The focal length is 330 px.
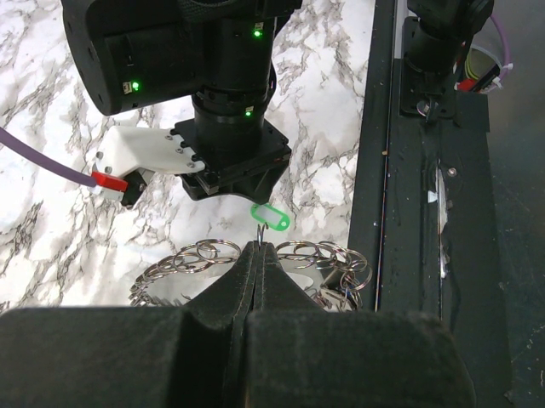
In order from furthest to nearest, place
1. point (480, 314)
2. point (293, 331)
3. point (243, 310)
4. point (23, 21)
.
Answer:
point (23, 21) > point (480, 314) > point (243, 310) > point (293, 331)

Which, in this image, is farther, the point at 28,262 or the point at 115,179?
the point at 28,262

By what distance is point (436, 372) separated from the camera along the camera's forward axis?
1.16 inches

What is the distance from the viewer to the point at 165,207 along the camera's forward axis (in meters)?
0.40

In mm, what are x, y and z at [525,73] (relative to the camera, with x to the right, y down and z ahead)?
(355, -191, 467)

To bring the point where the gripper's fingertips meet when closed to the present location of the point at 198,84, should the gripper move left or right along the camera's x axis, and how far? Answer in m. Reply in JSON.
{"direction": "left", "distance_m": 0.041}

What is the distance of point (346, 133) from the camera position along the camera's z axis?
437mm

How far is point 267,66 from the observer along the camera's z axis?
0.23 m

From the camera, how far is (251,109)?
249 mm

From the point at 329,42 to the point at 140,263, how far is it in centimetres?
42.2

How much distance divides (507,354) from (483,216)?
0.474 feet

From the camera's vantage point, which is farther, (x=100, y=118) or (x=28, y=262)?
(x=100, y=118)

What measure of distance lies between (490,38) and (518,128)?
0.17 m

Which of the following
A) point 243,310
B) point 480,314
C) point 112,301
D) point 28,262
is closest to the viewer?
point 243,310

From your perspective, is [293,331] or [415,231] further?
[415,231]

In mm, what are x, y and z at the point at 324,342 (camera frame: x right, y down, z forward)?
(5, 13, 31)

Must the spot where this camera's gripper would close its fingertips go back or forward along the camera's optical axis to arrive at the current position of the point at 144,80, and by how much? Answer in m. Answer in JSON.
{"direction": "forward", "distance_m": 0.034}

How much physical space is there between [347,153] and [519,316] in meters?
0.25

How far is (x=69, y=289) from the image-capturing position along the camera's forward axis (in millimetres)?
361

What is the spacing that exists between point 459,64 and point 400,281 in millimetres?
324

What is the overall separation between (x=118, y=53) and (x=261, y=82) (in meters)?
0.10

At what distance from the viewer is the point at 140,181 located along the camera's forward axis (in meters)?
0.25

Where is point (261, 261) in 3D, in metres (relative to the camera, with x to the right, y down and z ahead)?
(-0.005, 0.019, 0.118)

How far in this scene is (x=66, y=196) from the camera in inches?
16.26

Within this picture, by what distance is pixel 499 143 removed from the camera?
0.42 m

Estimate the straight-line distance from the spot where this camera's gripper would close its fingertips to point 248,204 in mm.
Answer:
250

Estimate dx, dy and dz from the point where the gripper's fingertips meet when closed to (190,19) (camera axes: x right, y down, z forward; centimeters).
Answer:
(-3.9, -11.9, 2.6)
